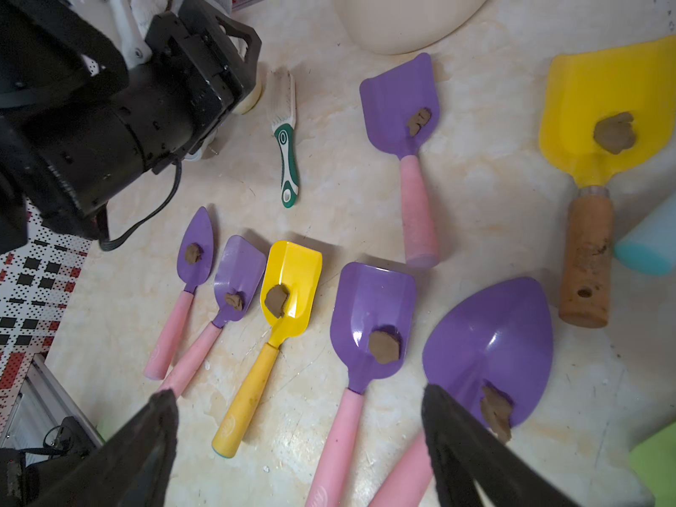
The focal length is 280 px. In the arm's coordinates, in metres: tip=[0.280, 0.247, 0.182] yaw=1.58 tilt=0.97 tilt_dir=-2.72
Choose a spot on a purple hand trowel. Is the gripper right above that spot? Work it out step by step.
Purple hand trowel: at (372, 317)
Spot straight below the gripper: (403, 392)
Offset right in the picture: about -0.018 m
Offset up in the picture: about 0.057 m
Picture right, in the arm's axes = (cos(yaw), sin(yaw)) = (cos(1.58), sin(1.58)) = (-0.009, 1.000)
Picture up, in the arm's axes = (-sin(yaw), cos(yaw)) = (-1.000, -0.009)
Move = offset right * picture right + offset up * picture up = -0.018 * (-0.009, 1.000) + 0.057 * (-1.000, -0.009) = (-0.057, -0.019) m
New position = tip + move = (0.280, 0.247) + (-0.057, -0.019) = (0.223, 0.228) m
Distance to move = sqrt((-0.057)^2 + (-0.019)^2) = 0.060 m
Lined up (within 0.02 m)? 0.060 >= 0.02, so no
